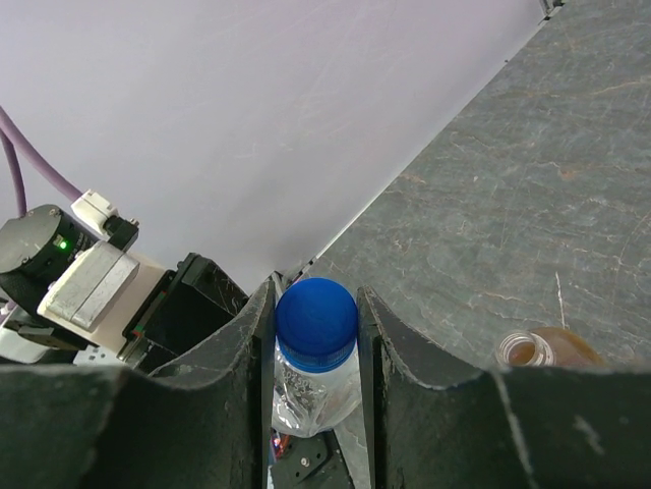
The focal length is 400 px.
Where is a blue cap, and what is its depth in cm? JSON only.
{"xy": [317, 310], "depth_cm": 13.9}
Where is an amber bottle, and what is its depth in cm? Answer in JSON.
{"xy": [534, 341], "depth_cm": 23.8}
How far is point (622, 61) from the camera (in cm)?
51.2
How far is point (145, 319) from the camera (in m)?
0.240
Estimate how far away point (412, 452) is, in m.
0.067
